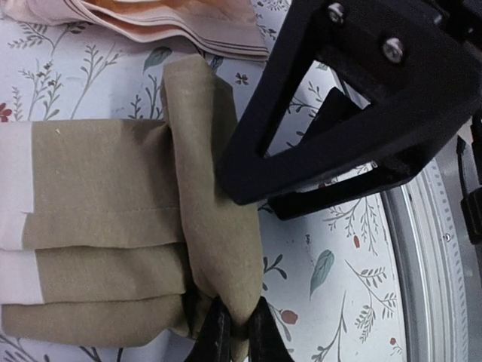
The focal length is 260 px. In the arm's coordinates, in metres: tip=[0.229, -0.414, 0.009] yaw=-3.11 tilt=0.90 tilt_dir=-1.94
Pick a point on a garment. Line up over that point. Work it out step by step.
Garment: pixel (220, 230)
Going straight down, the gripper lands at: (226, 303)
Offset right in the picture ≈ -0.015 m
Offset up in the picture ≈ 0.028 m
Picture right, in the arm's axes = (cos(yaw), sin(yaw)) = (cos(-3.11), sin(-3.11)) = (-1.000, -0.032)
Picture up, in the arm's axes = (-sin(yaw), cos(yaw)) = (0.032, -1.000)
Move = offset right · picture right + offset up · picture up = -0.015 · (-1.000, -0.032) + 0.028 · (0.032, -1.000) = (0.016, -0.028) m
New position = tip + move = (0.229, -0.414) + (0.016, -0.028) = (0.245, -0.442) m
Length of the move = √(0.016² + (-0.028)²) = 0.032 m
Lined up already (within 0.02 m)? 0.032 ≥ 0.02, so no
